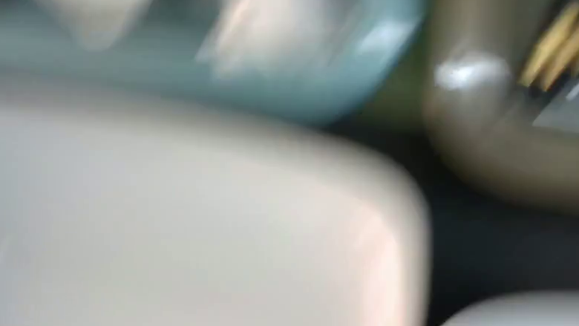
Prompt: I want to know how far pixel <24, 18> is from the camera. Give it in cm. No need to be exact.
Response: 29 cm.

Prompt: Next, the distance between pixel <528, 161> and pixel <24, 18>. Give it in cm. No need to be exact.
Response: 21 cm.

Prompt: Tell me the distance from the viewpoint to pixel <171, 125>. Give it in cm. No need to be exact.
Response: 28 cm.

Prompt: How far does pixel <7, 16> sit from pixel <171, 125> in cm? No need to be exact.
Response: 8 cm.

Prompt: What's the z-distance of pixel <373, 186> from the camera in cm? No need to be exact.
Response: 26 cm.

